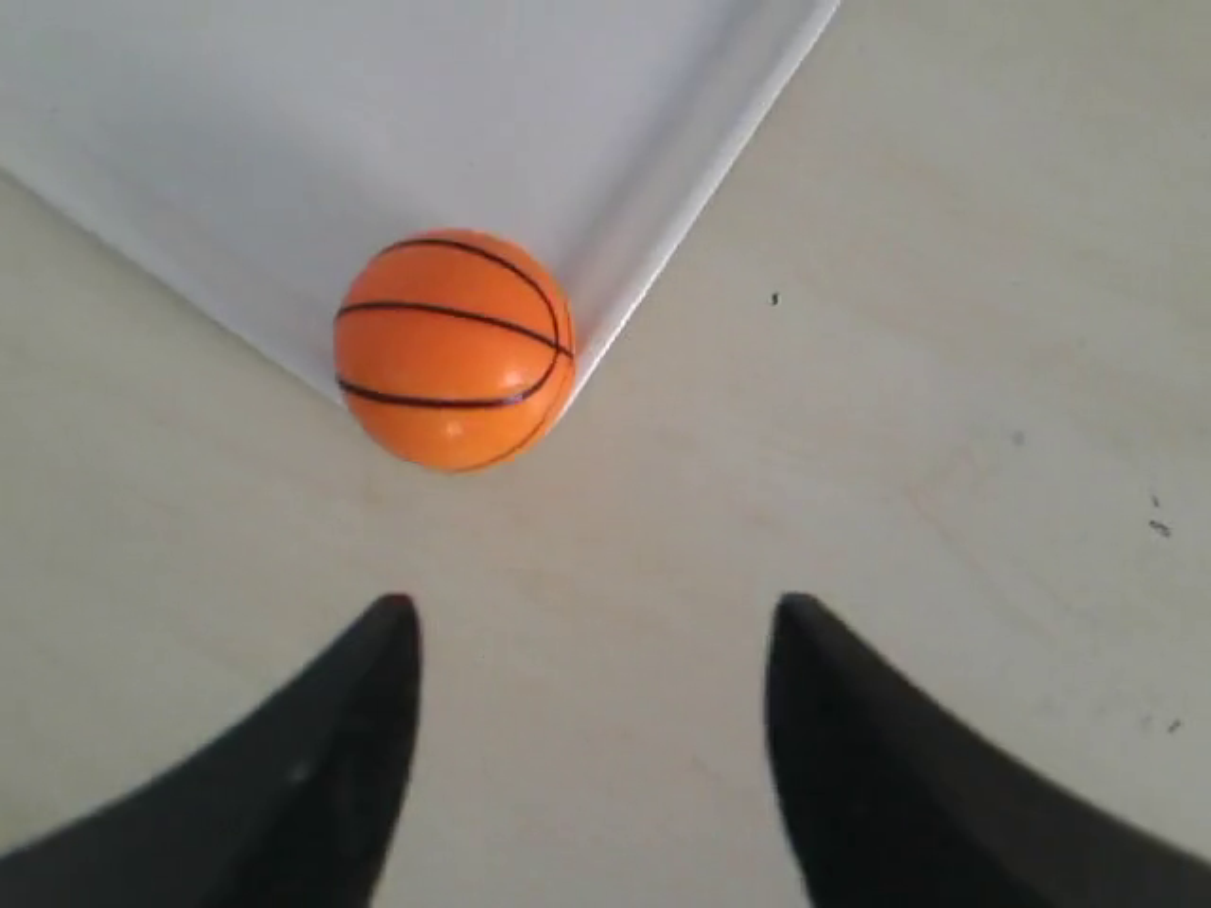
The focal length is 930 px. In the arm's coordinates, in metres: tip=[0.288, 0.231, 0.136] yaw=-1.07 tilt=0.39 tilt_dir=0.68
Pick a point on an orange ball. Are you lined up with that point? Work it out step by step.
Orange ball: pixel (456, 339)
Going straight down, the gripper lands at: (627, 541)
Offset right in the picture ≈ -0.038 m
Offset up in the picture ≈ 0.050 m
Picture right, in the arm's axes = (cos(yaw), sin(yaw)) = (cos(-1.07), sin(-1.07)) = (0.480, -0.877)
Picture up, in the arm's axes = (-sin(yaw), cos(yaw)) = (0.877, 0.480)
Move = offset right × picture right + offset up × picture up = -0.038 × (0.480, -0.877) + 0.050 × (0.877, 0.480) = (0.026, 0.057) m
New position = tip + move = (0.288, 0.231) + (0.026, 0.057) = (0.314, 0.288) m
Length of the move = √(0.026² + 0.057²) = 0.063 m
Lined up (within 0.02 m)? 0.063 ≥ 0.02, so no
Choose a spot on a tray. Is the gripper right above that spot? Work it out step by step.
Tray: pixel (246, 146)
Going straight down, the gripper lands at: (627, 541)
Offset right in the picture ≈ -0.113 m
Offset up in the picture ≈ 0.112 m
Picture right, in the arm's axes = (cos(yaw), sin(yaw)) = (cos(-1.07), sin(-1.07)) = (0.480, -0.877)
Picture up, in the arm's axes = (-sin(yaw), cos(yaw)) = (0.877, 0.480)
Move = offset right × picture right + offset up × picture up = -0.113 × (0.480, -0.877) + 0.112 × (0.877, 0.480) = (0.044, 0.153) m
New position = tip + move = (0.288, 0.231) + (0.044, 0.153) = (0.332, 0.384) m
Length of the move = √(0.044² + 0.153²) = 0.159 m
Lined up (within 0.02 m)? 0.159 ≥ 0.02, so no
